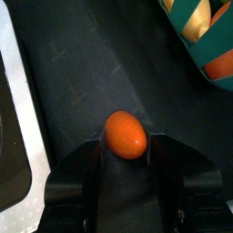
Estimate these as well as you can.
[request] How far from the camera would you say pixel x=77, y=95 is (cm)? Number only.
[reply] 14.2
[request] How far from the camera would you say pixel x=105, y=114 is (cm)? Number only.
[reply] 14.2
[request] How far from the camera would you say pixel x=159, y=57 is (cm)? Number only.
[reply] 15.1
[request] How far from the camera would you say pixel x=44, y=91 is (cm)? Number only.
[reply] 14.0
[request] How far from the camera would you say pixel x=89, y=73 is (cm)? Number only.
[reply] 14.5
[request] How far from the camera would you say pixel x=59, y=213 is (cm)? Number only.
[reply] 6.8
